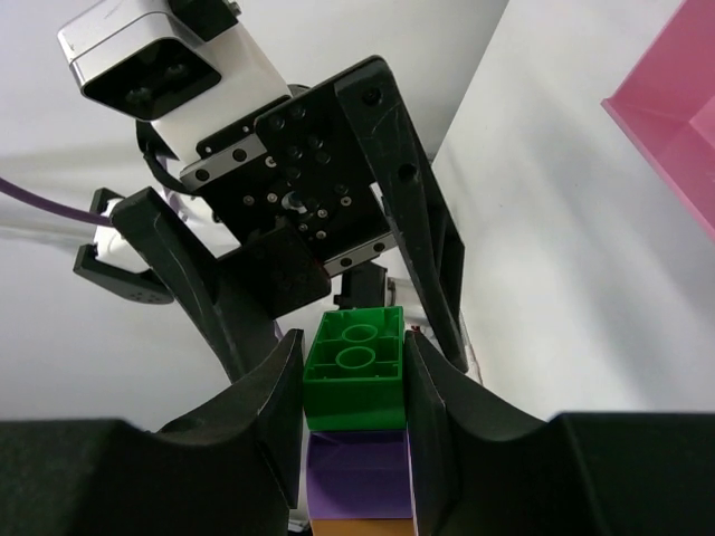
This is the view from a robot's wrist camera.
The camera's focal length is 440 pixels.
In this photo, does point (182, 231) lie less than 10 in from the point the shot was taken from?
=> yes
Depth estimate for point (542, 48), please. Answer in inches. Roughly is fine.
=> 20 in
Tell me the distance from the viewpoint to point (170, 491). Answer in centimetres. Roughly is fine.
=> 5 cm
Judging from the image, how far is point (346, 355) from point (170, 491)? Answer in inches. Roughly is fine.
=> 4 in
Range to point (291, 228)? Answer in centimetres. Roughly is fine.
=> 22 cm
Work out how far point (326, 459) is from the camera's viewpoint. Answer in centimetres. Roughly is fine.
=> 13 cm
